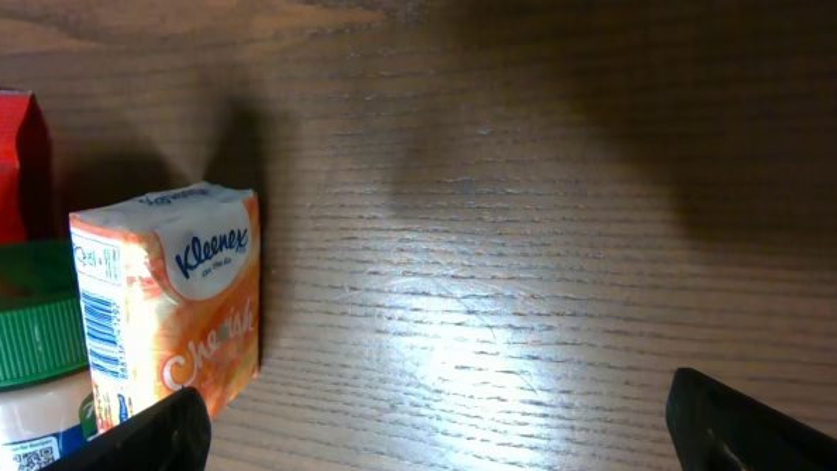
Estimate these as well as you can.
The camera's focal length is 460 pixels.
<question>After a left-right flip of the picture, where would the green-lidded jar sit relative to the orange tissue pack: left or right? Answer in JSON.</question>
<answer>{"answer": "right"}</answer>
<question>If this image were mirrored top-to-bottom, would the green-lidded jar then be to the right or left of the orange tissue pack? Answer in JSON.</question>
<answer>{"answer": "left"}</answer>
